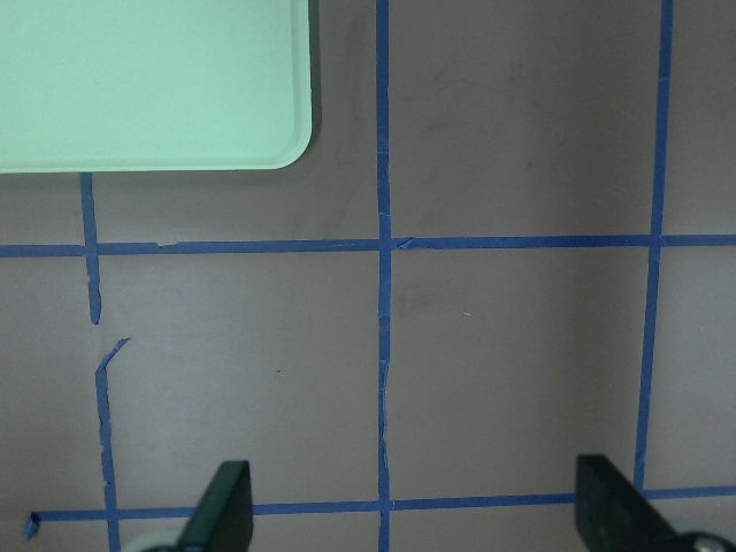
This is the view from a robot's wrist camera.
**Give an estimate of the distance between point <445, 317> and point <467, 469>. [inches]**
5.6 in

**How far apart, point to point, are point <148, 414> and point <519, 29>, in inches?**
17.6 in

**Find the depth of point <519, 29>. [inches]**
16.9 in

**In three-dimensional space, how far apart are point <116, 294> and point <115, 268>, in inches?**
0.9 in

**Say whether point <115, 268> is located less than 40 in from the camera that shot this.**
yes

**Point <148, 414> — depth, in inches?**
18.1 in

